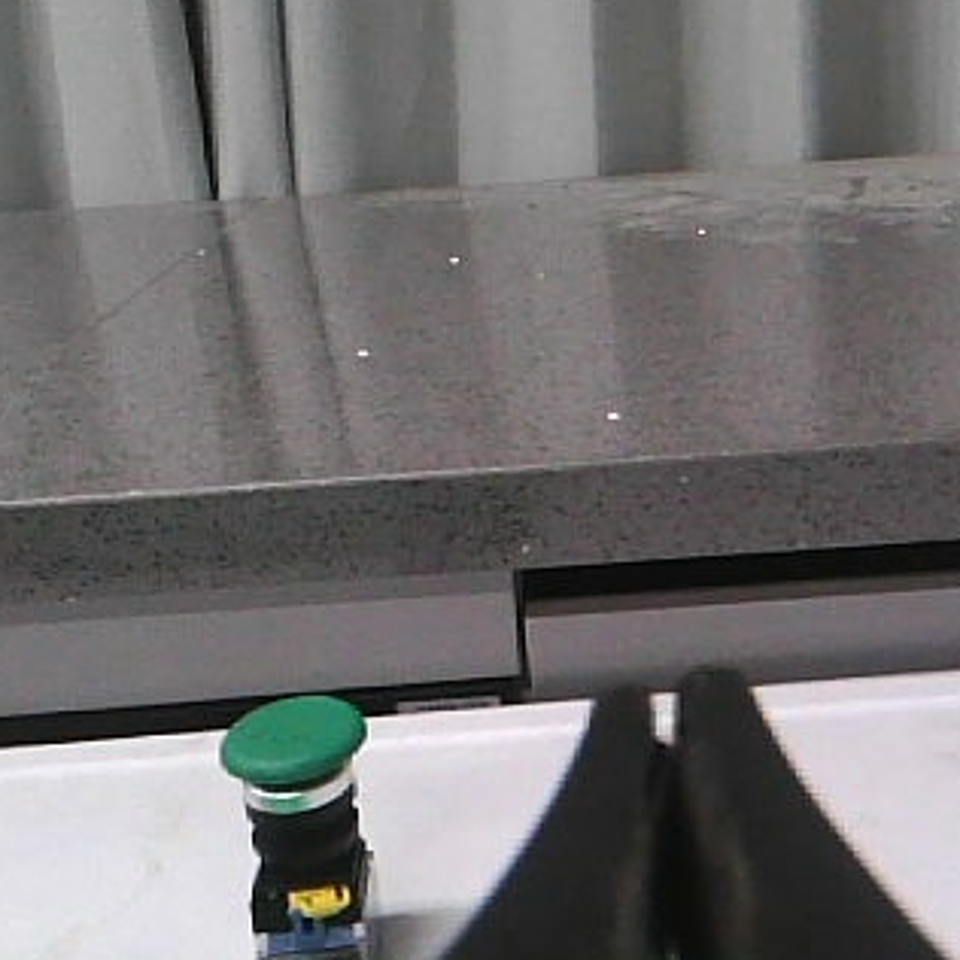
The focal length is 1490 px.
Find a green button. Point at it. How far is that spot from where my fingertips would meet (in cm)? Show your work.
Where the fingertips would meet: at (694, 794), depth ~ 11.7 cm
Green button: at (296, 739), depth ~ 40.0 cm
Forward = object depth - fingertip depth = 40.0 - 11.7 = 28.3 cm
Right of the fingertips ~ -9.9 cm
Down from the fingertips ~ 6.3 cm
Straight-line distance = sqrt(forward**2 + right**2 + down**2) = sqrt(28.3**2 + (-9.9)**2 + 6.3**2) = 30.6 cm
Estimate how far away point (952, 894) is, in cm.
44.0
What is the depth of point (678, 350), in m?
0.656
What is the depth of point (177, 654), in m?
0.561
